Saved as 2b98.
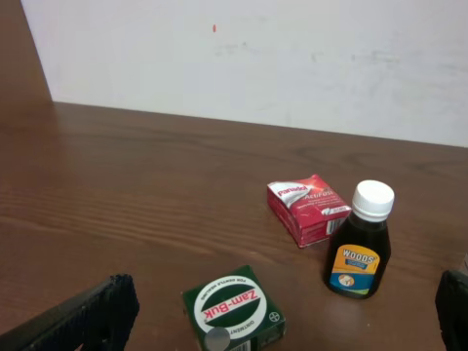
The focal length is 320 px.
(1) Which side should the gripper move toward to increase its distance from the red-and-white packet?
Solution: Left
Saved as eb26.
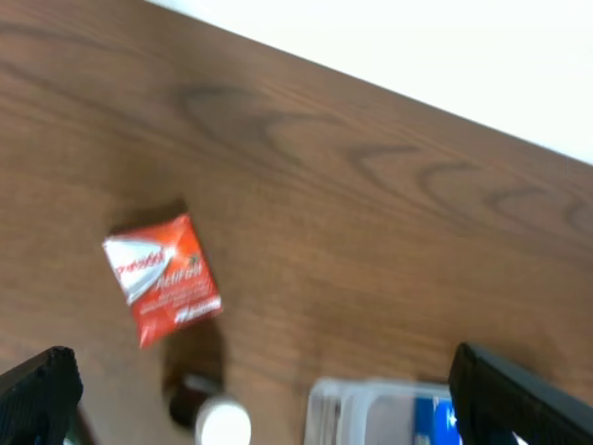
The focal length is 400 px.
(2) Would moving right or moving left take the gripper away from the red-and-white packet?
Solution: Right
